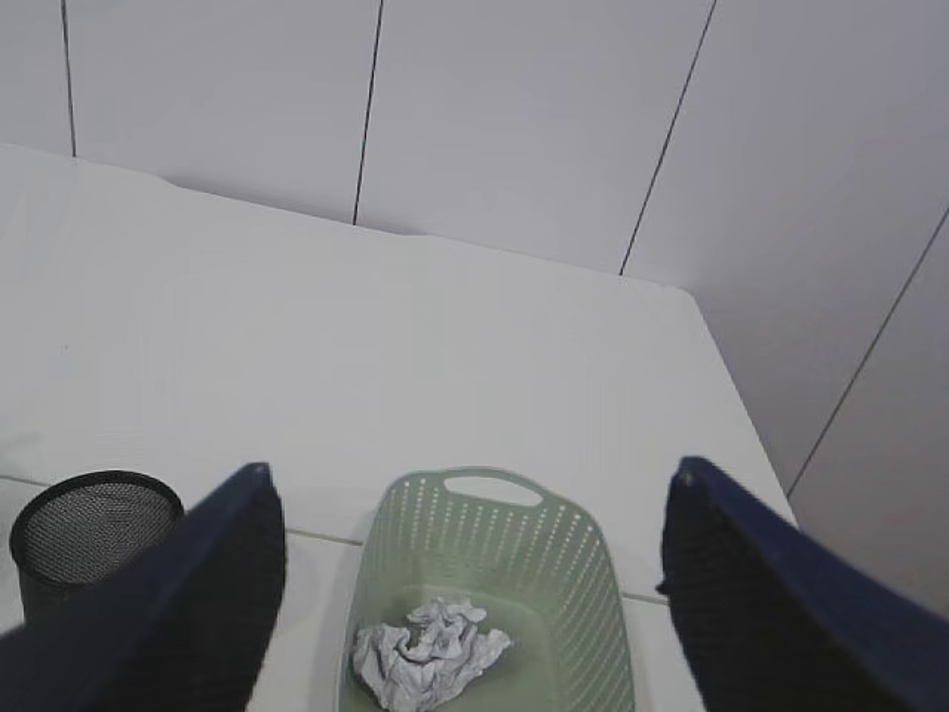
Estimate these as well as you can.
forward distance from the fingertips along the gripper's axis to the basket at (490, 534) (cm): 30.7
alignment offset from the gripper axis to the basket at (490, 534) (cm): right: 1.9, down: 27.3
